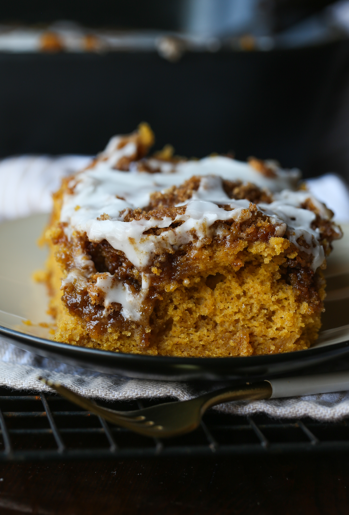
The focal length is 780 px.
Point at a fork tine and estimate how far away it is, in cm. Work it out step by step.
Position in the image: (91, 404)
Edges: (37, 378), (136, 423)
Apparent size = √((136 - 37)² + (423 - 378)²) = 109 px
Physical size ≈ 2.7 cm
Depth = focal length · physical size / apparent size = 780 · 2.7 / 109 = 19.3 cm
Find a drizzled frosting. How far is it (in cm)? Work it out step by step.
Position in the image: (199, 215)
Edges: (61, 221), (322, 204)
Apparent size = √((322 - 61)² + (221 - 204)²) = 262 px
Physical size ≈ 8.7 cm
Depth = focal length · physical size / apparent size = 780 · 8.7 / 262 = 25.9 cm
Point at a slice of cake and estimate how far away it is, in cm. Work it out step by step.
Position in the image: (187, 254)
Edges: (47, 241), (323, 266)
Apparent size = √((323 - 47)² + (266 - 241)²) = 277 px
Physical size ≈ 8.8 cm
Depth = focal length · physical size / apparent size = 780 · 8.8 / 277 = 24.8 cm
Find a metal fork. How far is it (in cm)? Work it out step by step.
Position in the image: (168, 410)
Edges: (42, 381), (270, 394)
Apparent size = √((270 - 42)² + (394 - 381)²) = 228 px
Physical size ≈ 6.0 cm
Depth = focal length · physical size / apparent size = 780 · 6.0 / 228 = 20.5 cm
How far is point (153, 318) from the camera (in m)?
0.245
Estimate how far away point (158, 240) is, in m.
0.235
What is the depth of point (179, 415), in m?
0.205
